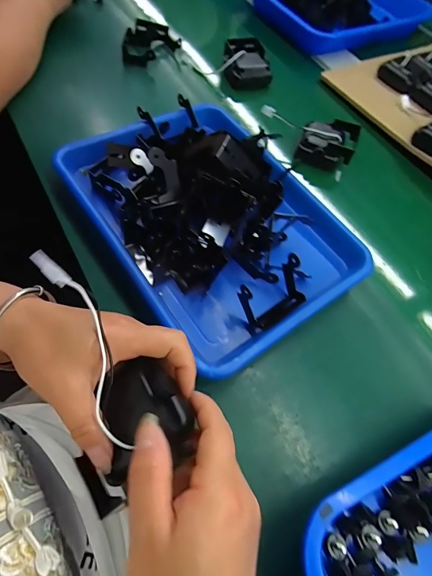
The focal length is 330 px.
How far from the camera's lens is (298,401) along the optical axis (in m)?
0.318

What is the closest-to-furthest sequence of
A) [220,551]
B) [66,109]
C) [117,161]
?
[220,551] < [117,161] < [66,109]

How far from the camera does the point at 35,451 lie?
0.849 feet

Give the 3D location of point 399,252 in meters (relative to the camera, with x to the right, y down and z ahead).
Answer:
(0.284, -0.055, 0.507)

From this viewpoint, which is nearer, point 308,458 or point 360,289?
point 308,458

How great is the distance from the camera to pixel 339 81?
57.1 centimetres

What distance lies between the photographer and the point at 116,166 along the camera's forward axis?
0.391 metres

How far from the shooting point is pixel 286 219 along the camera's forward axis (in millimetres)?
356

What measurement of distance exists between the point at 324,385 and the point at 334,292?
9.6 centimetres

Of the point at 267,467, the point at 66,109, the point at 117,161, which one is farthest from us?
the point at 66,109

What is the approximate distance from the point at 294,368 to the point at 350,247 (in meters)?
0.157

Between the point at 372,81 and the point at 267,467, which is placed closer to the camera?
the point at 267,467

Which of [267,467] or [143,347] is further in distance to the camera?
[267,467]

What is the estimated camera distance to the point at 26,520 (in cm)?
19.4

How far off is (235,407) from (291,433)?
0.056 m

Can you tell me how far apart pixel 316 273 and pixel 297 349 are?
95mm

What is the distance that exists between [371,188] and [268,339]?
1.040 ft

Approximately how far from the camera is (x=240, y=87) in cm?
56.5

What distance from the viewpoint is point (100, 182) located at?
38.5 cm

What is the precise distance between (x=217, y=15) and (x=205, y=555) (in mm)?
1270

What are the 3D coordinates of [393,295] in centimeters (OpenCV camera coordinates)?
(22.4, 0.9, 41.4)

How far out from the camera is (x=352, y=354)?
0.364 metres

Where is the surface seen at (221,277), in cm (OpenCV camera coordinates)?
(0.5, -1.1, 35.4)
